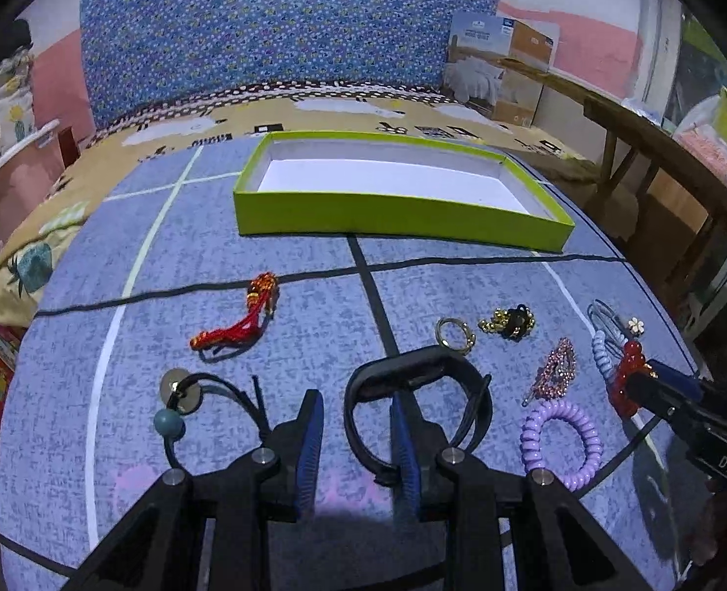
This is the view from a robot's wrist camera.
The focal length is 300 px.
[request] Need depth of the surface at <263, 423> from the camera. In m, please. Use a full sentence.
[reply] The surface at <263, 423> sits 0.113m from the camera.
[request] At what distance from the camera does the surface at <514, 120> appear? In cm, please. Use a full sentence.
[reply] The surface at <514, 120> is at a depth of 108.4cm.
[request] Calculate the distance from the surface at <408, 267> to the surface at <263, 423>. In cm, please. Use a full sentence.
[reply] The distance from the surface at <408, 267> to the surface at <263, 423> is 12.7cm.
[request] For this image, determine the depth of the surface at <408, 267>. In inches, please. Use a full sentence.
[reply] The surface at <408, 267> has a depth from the camera of 7.5in.
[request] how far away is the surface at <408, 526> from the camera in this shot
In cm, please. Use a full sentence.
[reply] The surface at <408, 526> lies at roughly 8.8cm from the camera.
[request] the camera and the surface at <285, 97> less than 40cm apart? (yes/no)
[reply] No.
